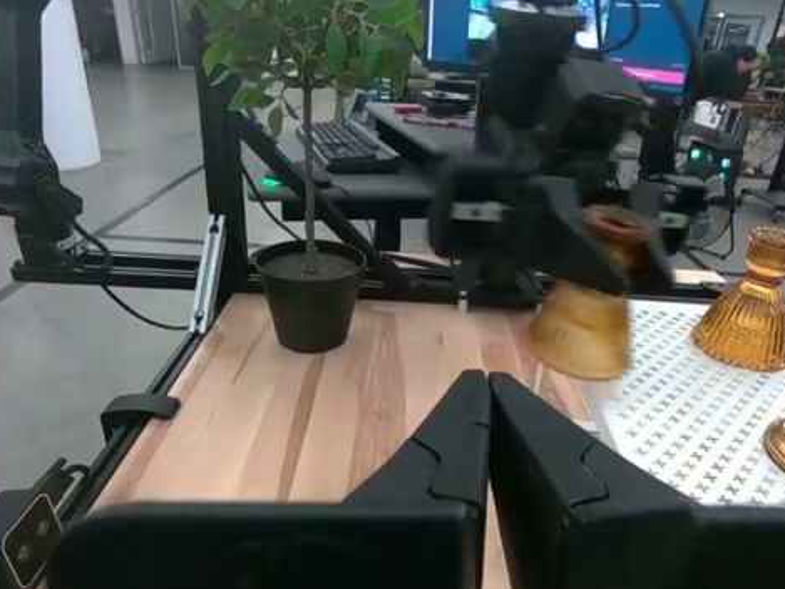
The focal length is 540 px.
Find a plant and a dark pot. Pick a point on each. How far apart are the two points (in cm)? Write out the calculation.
Plant: pixel (307, 44), depth ≈ 46.9 cm
Dark pot: pixel (310, 303), depth ≈ 56.8 cm
Difference across the image ≈ 22.7 cm
Depth difference = 56.8 − 46.9 = 9.9 cm
Straight-line distance = √(difference across the image² + depth difference²) = √(22.7² + 9.9²) = 24.8 cm
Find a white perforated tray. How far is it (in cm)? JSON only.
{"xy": [687, 415], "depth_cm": 32.3}
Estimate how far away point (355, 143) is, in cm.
118.2
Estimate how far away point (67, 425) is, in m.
1.71
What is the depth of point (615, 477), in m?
0.06
